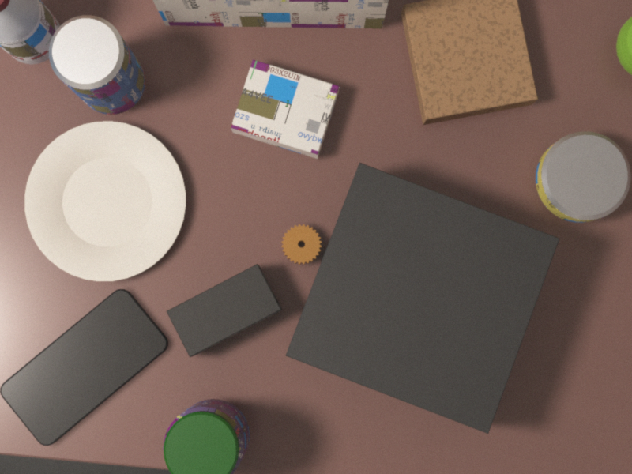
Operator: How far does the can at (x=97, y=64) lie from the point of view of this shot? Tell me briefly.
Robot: Approximately 90.9 centimetres.
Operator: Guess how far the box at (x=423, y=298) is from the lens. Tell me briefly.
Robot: Maybe 93.2 centimetres.
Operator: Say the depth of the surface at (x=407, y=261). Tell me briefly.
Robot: Approximately 93.5 centimetres.
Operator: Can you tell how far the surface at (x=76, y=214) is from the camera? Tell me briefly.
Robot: Roughly 101.7 centimetres.
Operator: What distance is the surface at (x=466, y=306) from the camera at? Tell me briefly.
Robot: 93.2 centimetres or so.
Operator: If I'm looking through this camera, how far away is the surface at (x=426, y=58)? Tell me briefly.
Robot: Depth: 100.3 centimetres.
